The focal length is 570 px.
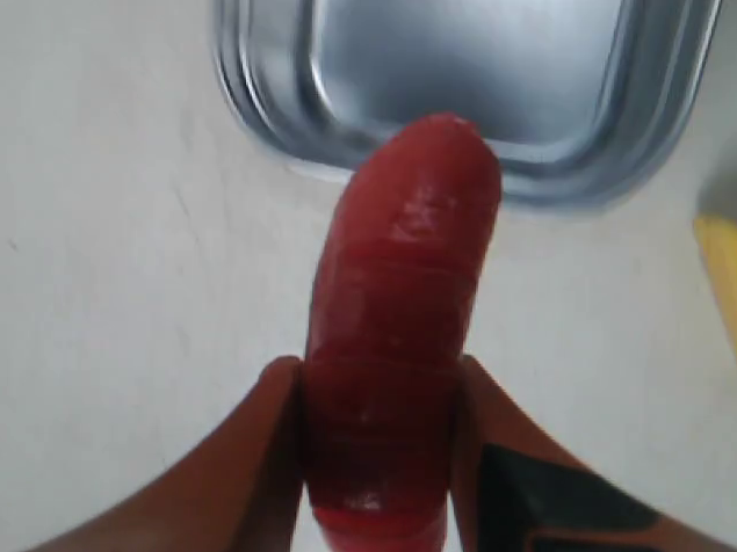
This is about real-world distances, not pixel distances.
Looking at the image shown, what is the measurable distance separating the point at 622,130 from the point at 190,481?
0.208 metres

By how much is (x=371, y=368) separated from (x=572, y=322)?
16.8cm

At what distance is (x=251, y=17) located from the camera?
24.5cm

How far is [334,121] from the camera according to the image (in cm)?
24.6

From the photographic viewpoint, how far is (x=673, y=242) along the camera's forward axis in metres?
0.227

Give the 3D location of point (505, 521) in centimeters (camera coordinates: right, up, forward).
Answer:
(1.6, -2.8, 6.8)

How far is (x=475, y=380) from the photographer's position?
0.106 meters

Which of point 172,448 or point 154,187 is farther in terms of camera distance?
point 172,448

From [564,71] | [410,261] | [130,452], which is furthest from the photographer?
[130,452]

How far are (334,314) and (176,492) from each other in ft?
0.125

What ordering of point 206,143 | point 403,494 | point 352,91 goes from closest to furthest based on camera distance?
point 403,494, point 352,91, point 206,143

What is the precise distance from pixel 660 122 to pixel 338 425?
189 mm

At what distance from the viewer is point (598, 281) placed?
0.776 ft

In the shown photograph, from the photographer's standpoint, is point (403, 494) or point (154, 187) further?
point (154, 187)

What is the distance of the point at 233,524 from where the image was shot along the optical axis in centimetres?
6.4

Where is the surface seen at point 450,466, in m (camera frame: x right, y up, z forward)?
(0.011, -0.025, 0.078)

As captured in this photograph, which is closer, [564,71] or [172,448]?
[564,71]

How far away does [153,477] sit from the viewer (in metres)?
0.309

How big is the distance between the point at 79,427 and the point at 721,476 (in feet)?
1.015

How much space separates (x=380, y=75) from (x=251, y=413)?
18.1 cm

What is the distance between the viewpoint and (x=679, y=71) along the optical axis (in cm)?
21.2

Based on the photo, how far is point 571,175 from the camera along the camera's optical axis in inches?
9.05

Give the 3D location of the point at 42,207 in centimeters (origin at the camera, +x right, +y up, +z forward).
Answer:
(-16.7, 3.6, 29.4)
